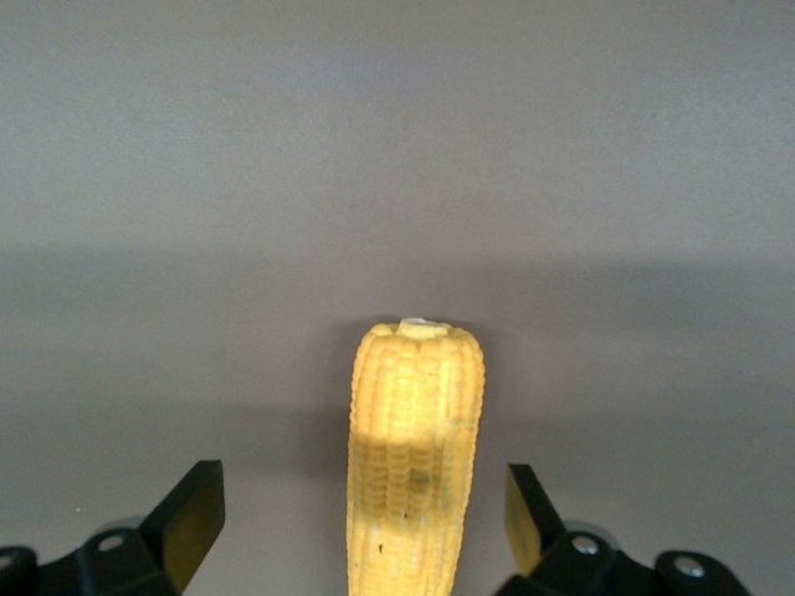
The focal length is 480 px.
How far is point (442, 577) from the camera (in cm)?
19.2
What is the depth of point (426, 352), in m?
0.17
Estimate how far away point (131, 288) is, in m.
0.21
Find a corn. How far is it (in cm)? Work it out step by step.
Location: (417, 366)
Edge pixels: (349, 455), (472, 461)
Size in pixels = sqrt((472 - 349)^2 + (461 - 455)^2) = 123 px
Physical size ≈ 4.7 cm
Depth = focal length * physical size / size in pixels = 480 * 4.7 / 123 = 18.3 cm
